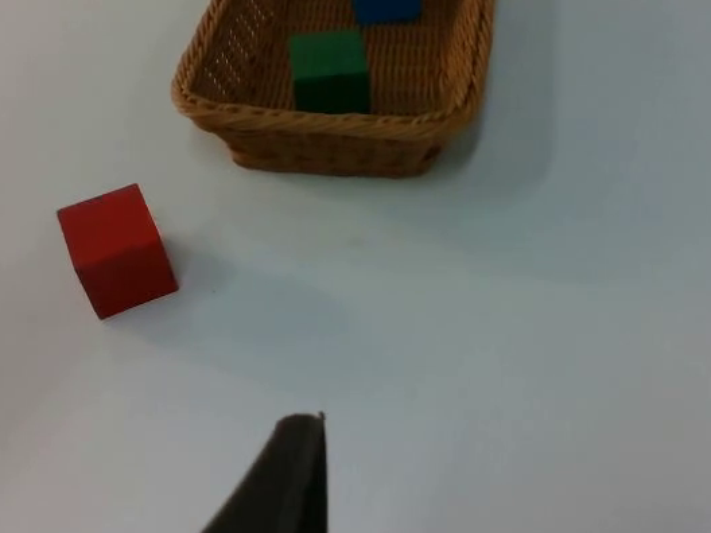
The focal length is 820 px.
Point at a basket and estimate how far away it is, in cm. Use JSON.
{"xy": [335, 148], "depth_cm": 51.5}
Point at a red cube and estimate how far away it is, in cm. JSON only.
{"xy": [116, 248], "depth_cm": 45.6}
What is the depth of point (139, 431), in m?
0.434
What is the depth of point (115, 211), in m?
0.474
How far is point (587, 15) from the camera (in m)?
0.651
